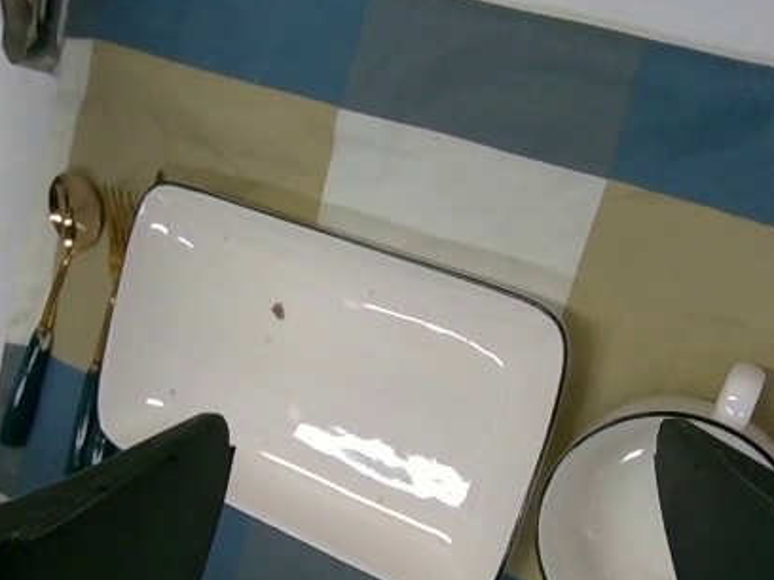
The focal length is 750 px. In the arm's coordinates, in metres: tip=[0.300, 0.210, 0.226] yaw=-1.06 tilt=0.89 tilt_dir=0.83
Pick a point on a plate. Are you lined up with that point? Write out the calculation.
Plate: pixel (382, 381)
Where the gripper would land, going straight down: (623, 363)
Offset right in the picture: about -0.117 m
Offset up in the picture: about -0.011 m
Picture right, in the arm's axes = (cos(yaw), sin(yaw)) = (cos(-1.06), sin(-1.06)) = (0.489, -0.872)
Picture up, in the arm's axes = (-sin(yaw), cos(yaw)) = (0.872, 0.489)
Move = offset right * picture right + offset up * picture up = -0.117 * (0.489, -0.872) + (-0.011) * (0.872, 0.489) = (-0.067, 0.097) m
Goal = tip + move = (0.300, 0.210) + (-0.067, 0.097) = (0.233, 0.307) m
Length of the move = sqrt((-0.067)^2 + 0.097^2) = 0.118 m
Lined up (within 0.02 m)? 0.118 >= 0.02, so no
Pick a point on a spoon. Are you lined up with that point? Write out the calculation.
Spoon: pixel (74, 201)
Where the gripper would land, going straight down: (623, 363)
Offset right in the picture: about -0.319 m
Offset up in the picture: about 0.088 m
Picture right, in the arm's axes = (cos(yaw), sin(yaw)) = (cos(-1.06), sin(-1.06)) = (0.489, -0.872)
Picture up, in the arm's axes = (-sin(yaw), cos(yaw)) = (0.872, 0.489)
Move = offset right * picture right + offset up * picture up = -0.319 * (0.489, -0.872) + 0.088 * (0.872, 0.489) = (-0.079, 0.321) m
Goal = tip + move = (0.300, 0.210) + (-0.079, 0.321) = (0.221, 0.531) m
Length of the move = sqrt((-0.079)^2 + 0.321^2) = 0.331 m
Lined up (within 0.02 m)? 0.331 >= 0.02, so no
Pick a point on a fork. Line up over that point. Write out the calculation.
Fork: pixel (86, 433)
Where the gripper would land, going straight down: (623, 363)
Offset right in the picture: about -0.323 m
Offset up in the picture: about -0.051 m
Picture right, in the arm's axes = (cos(yaw), sin(yaw)) = (cos(-1.06), sin(-1.06)) = (0.489, -0.872)
Picture up, in the arm's axes = (-sin(yaw), cos(yaw)) = (0.872, 0.489)
Move = offset right * picture right + offset up * picture up = -0.323 * (0.489, -0.872) + (-0.051) * (0.872, 0.489) = (-0.202, 0.257) m
Goal = tip + move = (0.300, 0.210) + (-0.202, 0.257) = (0.098, 0.467) m
Length of the move = sqrt((-0.202)^2 + 0.257^2) = 0.327 m
Lined up already (within 0.02 m)? 0.327 >= 0.02, so no
